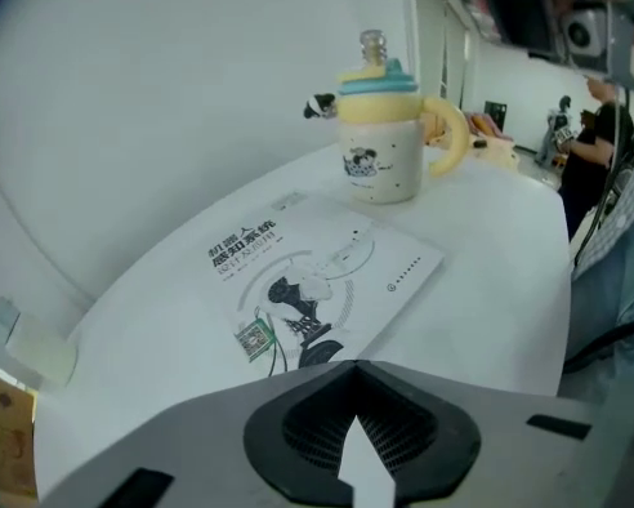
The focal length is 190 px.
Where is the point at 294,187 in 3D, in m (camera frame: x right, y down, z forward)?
(-0.047, -0.133, 0.386)

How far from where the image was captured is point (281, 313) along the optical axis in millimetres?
176

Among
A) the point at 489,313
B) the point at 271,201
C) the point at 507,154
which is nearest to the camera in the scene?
the point at 489,313

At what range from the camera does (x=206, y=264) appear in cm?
26.7

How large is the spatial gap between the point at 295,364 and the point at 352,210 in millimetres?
208

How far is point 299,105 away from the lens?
61.1cm

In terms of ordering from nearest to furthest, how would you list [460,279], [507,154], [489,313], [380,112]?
[489,313] → [460,279] → [380,112] → [507,154]

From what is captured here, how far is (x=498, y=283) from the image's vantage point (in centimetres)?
13.8

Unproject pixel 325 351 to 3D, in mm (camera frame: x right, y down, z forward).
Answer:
(5, 75, 140)

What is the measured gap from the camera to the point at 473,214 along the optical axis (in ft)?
0.696

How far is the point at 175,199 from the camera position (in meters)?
0.474

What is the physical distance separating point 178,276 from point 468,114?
2.681 metres

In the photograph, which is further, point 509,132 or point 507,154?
point 509,132

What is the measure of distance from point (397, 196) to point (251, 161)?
0.503 meters

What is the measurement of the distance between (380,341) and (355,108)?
0.248m

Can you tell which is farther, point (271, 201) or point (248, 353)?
point (271, 201)

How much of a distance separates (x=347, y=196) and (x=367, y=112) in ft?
0.444

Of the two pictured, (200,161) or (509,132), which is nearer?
(200,161)

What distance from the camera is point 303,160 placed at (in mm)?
512

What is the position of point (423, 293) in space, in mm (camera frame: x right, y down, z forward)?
(95, 35, 156)

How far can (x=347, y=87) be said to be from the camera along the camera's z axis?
19.4cm

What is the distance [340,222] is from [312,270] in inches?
3.34

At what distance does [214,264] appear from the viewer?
261 mm
